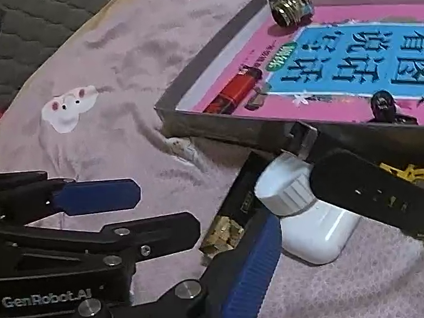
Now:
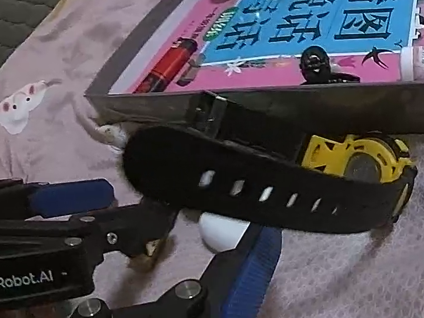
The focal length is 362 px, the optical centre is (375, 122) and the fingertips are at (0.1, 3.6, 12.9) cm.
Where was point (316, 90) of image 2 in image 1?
[381, 127]
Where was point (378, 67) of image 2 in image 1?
out of view
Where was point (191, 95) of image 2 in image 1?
[264, 120]
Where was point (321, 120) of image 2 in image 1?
[383, 151]
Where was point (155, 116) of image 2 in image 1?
[229, 135]
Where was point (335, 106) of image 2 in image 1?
[396, 141]
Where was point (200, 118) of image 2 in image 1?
[292, 143]
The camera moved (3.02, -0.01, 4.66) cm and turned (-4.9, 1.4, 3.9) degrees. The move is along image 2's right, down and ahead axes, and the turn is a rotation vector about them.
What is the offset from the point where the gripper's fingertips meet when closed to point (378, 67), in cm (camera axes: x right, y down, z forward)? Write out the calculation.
Match in image 1: out of view, so can't triangulate
Depth by eye ≈ 21.3 cm
Right of the camera = (x - centre x) · depth / focal length = (378 - 375) · 21.3 / 362 = 0.2 cm
Down from the camera = (y - centre y) · depth / focal length = (67 - 122) · 21.3 / 362 = -3.2 cm
From the fingertips = (right, down, depth) - fingertips = (0.2, -3.2, 21.3) - (0.1, 3.6, 12.9) = (0.1, -6.8, 8.4) cm
Would the fingertips close on that exact spot? no
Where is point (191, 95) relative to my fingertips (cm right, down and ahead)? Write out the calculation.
Match in image 1: (264, 120)
Lens distortion: too large to triangulate
Depth by eye ≈ 18.3 cm
Right of the camera ≈ -10.3 cm
Down from the camera ≈ -1.5 cm
From the fingertips = (right, down, depth) - fingertips = (-10.3, -1.5, 18.3) - (0.1, 3.6, 12.9) = (-10.4, -5.1, 5.4) cm
Would the fingertips close on that exact spot? no
